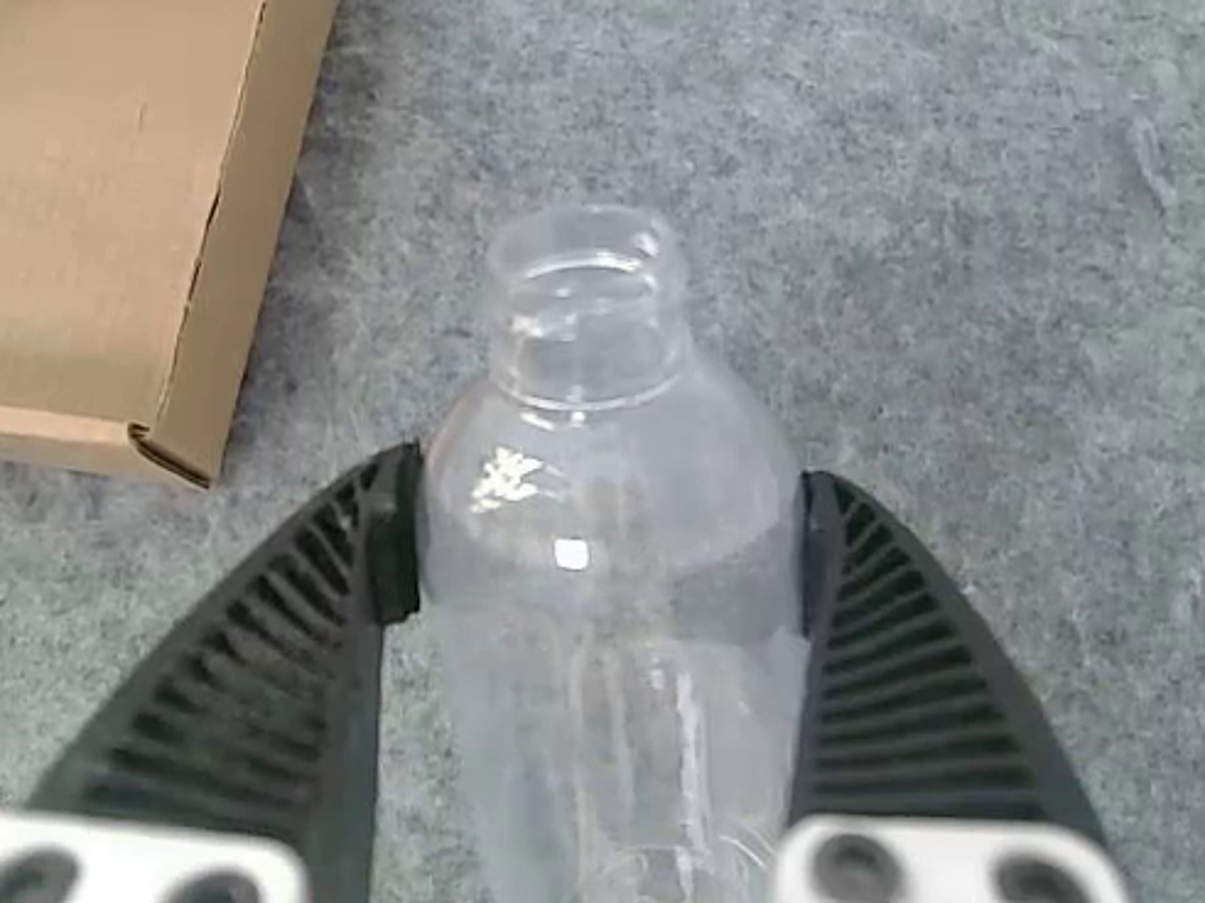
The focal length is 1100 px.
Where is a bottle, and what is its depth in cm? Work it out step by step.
Position in the image: (612, 526)
Edge pixels: (423, 562), (799, 551)
Size in pixels = √((799 − 423)² + (562 − 551)²) = 376 px
Actual size ≈ 4.4 cm
Distance from the camera = focal length × actual size ÷ size in pixels = 1100 × 4.4 ÷ 376 = 12.9 cm
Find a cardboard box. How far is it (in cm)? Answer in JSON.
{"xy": [33, 285], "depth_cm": 27.5}
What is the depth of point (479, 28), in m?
0.310
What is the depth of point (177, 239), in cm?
28.1
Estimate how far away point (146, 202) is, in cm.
28.4
